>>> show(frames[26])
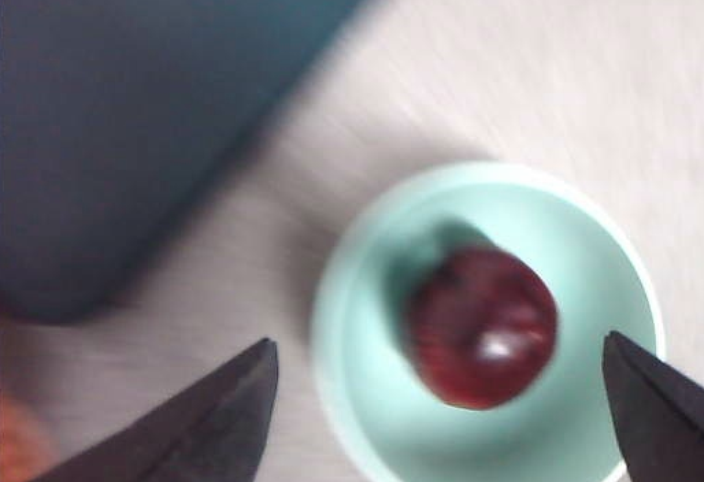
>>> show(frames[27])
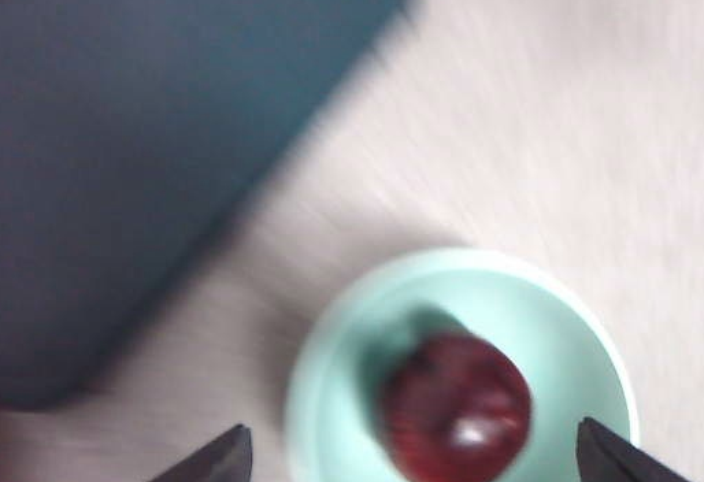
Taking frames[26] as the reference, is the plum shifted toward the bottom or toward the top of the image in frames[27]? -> toward the bottom
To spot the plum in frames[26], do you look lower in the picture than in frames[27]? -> no
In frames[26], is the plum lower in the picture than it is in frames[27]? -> no
